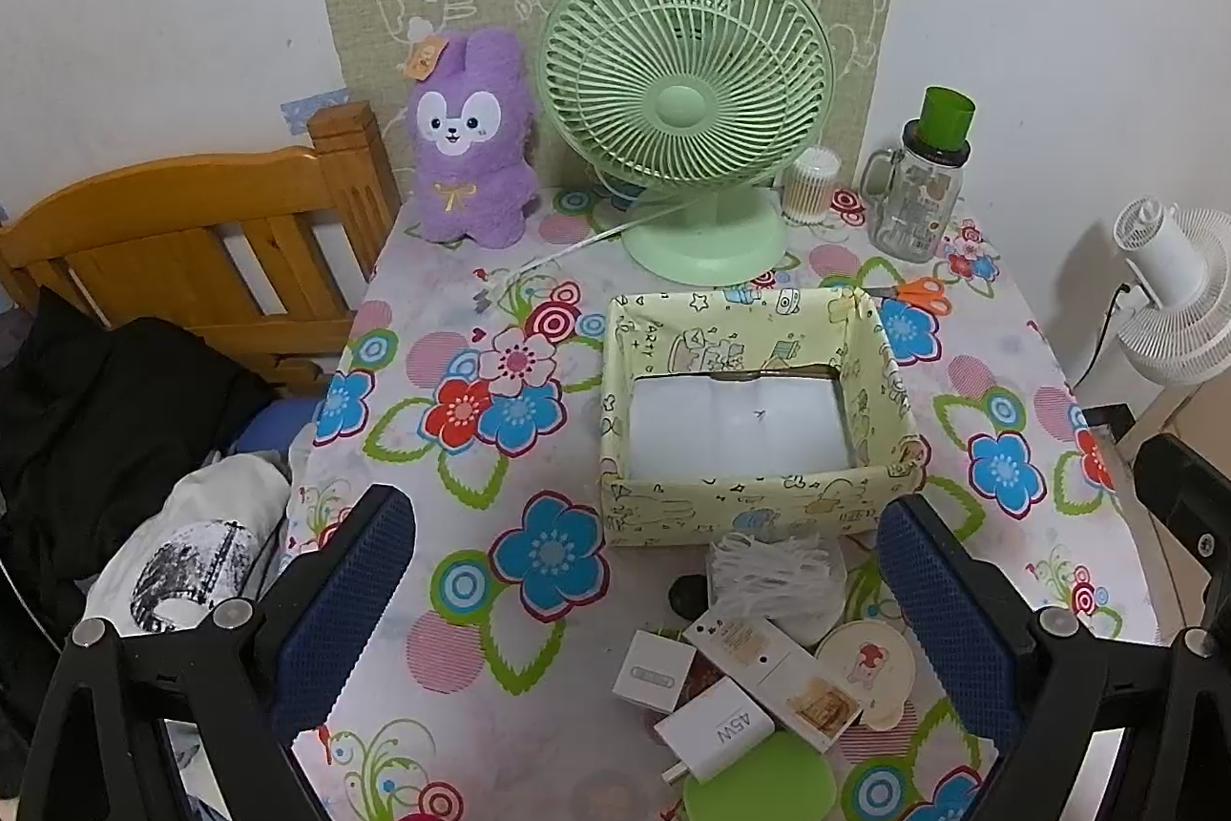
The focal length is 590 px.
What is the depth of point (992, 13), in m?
0.515
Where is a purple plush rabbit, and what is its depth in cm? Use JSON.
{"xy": [471, 142], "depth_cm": 53.7}
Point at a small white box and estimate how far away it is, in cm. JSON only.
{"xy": [655, 672], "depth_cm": 31.1}
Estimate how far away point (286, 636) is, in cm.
6.3
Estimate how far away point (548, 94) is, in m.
0.426
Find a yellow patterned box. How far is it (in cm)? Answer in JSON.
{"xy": [867, 500], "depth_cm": 33.9}
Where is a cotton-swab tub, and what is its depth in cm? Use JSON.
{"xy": [815, 185], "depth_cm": 60.2}
